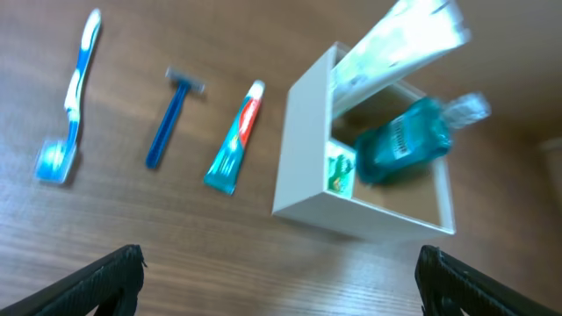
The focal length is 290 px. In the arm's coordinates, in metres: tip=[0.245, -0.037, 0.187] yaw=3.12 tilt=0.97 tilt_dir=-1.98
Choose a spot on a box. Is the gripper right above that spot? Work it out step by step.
Box: pixel (373, 211)
Spot straight below the gripper: (172, 272)
Error right in the image ≈ 0.164 m
Error up in the image ≈ 0.059 m
Image right, in the arm's axes = (cos(yaw), sin(yaw)) = (cos(3.12), sin(3.12)) = (-1.000, 0.022)
Image up, in the arm's axes = (-sin(yaw), cos(yaw)) = (-0.022, -1.000)
Move = error right × image right + error up × image up = 0.164 × (-1.000, 0.022) + 0.059 × (-0.022, -1.000) = (-0.165, -0.055) m
New position = tip + move = (0.245, -0.037) + (-0.165, -0.055) = (0.080, -0.092) m
Distance to move = √((-0.165)² + (-0.055)²) = 0.174 m
Lined up (within 0.02 m)? 0.174 ≥ 0.02, so no
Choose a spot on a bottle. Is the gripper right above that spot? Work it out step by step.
Bottle: pixel (410, 140)
Spot straight below the gripper: (172, 272)
Error right in the image ≈ 0.238 m
Error up in the image ≈ 0.154 m
Image right, in the arm's axes = (cos(yaw), sin(yaw)) = (cos(3.12), sin(3.12)) = (-1.000, 0.022)
Image up, in the arm's axes = (-sin(yaw), cos(yaw)) = (-0.022, -1.000)
Move = error right × image right + error up × image up = 0.238 × (-1.000, 0.022) + 0.154 × (-0.022, -1.000) = (-0.241, -0.149) m
New position = tip + move = (0.245, -0.037) + (-0.241, -0.149) = (0.004, -0.186) m
Distance to move = √((-0.241)² + (-0.149)²) = 0.283 m
Lined up (within 0.02 m)? 0.283 ≥ 0.02, so no
